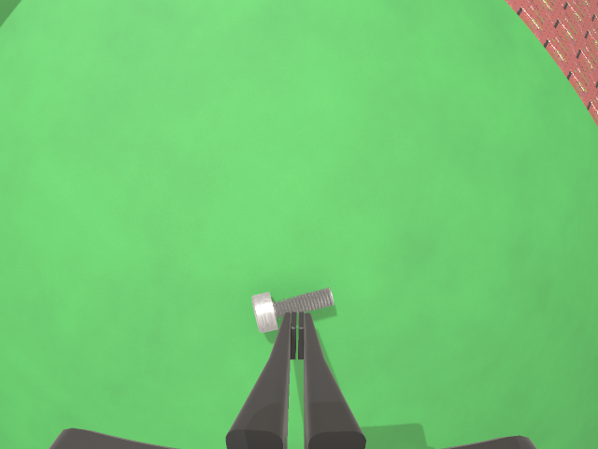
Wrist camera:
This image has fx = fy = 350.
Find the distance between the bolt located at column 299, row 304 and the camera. approx. 6.6 inches
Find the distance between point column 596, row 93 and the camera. approx. 51.1 inches
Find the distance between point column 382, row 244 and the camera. approx. 7.3 inches
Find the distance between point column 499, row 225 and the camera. approx. 7.7 inches
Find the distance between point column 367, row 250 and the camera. approx. 7.2 inches
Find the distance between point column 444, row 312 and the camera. approx. 7.7 inches
